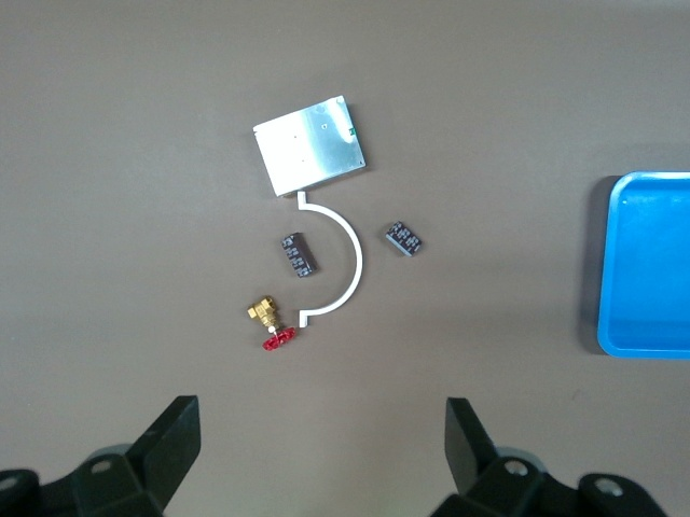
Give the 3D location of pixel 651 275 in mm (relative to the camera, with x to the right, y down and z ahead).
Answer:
(444, 18, 606)

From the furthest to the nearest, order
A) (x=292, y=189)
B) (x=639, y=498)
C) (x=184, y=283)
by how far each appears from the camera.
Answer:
(x=184, y=283) > (x=292, y=189) > (x=639, y=498)

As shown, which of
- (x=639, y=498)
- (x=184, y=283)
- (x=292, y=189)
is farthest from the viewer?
(x=184, y=283)

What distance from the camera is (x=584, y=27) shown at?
22.41 inches

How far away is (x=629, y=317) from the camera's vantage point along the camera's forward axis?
61.6cm

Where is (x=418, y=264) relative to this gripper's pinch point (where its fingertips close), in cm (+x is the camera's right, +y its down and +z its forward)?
(11.5, -6.0, 45.5)

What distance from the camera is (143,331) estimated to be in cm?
64.8

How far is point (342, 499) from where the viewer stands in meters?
0.673

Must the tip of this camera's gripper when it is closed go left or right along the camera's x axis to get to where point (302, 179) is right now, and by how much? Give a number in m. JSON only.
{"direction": "left", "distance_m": 0.053}

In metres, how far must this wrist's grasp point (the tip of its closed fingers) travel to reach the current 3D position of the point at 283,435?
0.549

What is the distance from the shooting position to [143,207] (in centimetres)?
62.3

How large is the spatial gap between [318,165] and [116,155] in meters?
0.307

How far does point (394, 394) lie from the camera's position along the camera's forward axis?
64.7cm

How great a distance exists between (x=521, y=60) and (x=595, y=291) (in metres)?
0.350

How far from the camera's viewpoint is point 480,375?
638 millimetres

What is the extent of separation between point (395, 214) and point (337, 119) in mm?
157

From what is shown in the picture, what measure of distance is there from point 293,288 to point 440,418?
0.305m

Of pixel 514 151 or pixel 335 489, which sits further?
pixel 335 489

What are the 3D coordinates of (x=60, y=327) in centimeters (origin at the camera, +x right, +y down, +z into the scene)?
(-45.3, 10.2, 65.2)

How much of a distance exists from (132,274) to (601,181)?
0.708 m

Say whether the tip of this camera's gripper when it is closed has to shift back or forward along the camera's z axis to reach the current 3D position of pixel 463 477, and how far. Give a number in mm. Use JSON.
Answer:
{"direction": "back", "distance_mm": 38}

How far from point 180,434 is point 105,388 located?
0.641 m

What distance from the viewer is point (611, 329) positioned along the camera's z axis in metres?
0.615

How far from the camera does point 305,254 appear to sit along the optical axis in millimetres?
601

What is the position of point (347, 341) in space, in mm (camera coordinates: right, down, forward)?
(-1, 120, 638)

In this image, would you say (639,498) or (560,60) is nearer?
(639,498)

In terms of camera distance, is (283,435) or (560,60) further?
(283,435)
